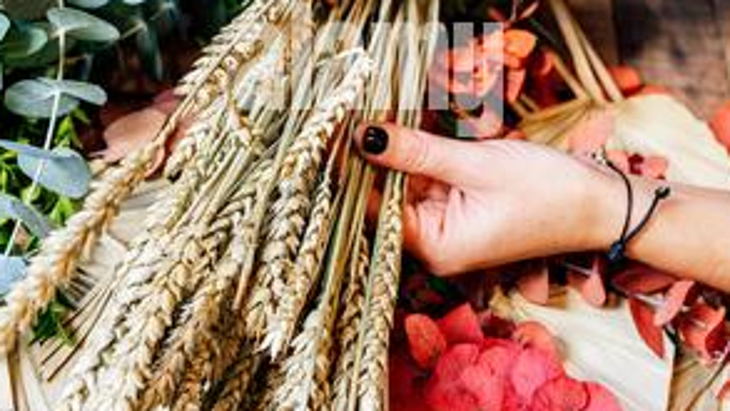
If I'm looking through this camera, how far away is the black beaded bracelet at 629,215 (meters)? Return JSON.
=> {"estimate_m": 1.005}
